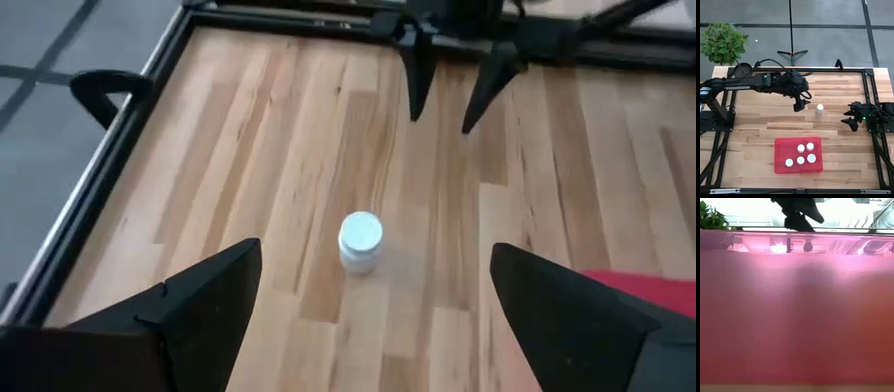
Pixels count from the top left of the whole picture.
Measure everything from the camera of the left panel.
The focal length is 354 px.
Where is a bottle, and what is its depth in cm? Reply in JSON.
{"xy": [361, 239], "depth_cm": 29.5}
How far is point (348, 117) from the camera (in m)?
0.440
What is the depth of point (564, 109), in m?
0.442
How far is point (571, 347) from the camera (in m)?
0.075
